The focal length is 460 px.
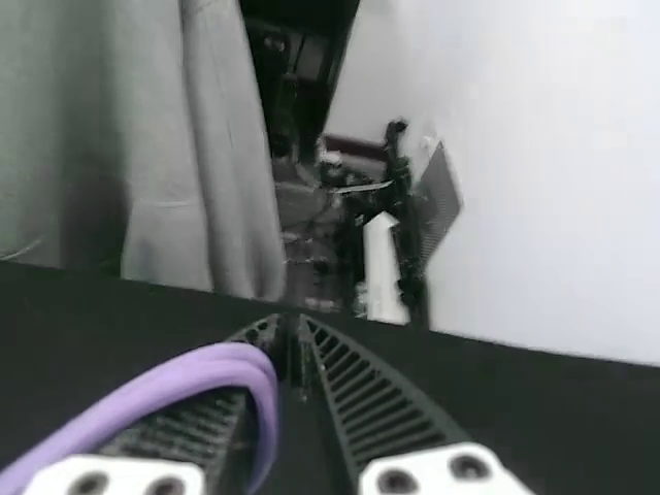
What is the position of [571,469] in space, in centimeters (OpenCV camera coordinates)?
(15.7, 14.9, 31.3)

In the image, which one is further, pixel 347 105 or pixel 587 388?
pixel 347 105

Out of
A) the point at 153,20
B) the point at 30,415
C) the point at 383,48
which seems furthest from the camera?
the point at 383,48

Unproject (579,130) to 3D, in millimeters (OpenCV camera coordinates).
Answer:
(355, -173, 687)

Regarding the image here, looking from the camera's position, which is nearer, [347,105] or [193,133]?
[193,133]

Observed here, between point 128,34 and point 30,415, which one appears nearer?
point 30,415

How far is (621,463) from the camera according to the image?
0.325 metres

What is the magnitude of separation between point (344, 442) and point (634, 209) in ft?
1.966

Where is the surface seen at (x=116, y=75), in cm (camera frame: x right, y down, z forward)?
(-22.1, -17.2, 46.5)

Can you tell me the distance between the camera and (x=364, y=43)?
1.415 meters

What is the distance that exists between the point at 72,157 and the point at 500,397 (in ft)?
1.593

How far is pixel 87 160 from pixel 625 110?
2.169ft

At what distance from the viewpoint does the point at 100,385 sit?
0.282 m

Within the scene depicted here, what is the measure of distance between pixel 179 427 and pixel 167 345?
0.237 m

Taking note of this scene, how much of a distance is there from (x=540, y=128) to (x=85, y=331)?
738 millimetres

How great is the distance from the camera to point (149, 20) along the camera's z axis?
435mm

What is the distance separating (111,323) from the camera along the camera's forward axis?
1.009ft

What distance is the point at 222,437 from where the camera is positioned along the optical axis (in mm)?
85

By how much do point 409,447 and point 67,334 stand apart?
28.3cm

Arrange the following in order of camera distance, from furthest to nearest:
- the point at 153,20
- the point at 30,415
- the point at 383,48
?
1. the point at 383,48
2. the point at 153,20
3. the point at 30,415

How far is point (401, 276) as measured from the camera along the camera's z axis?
1.071 meters

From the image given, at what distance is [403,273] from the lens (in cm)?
107.9

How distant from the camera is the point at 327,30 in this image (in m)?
1.348
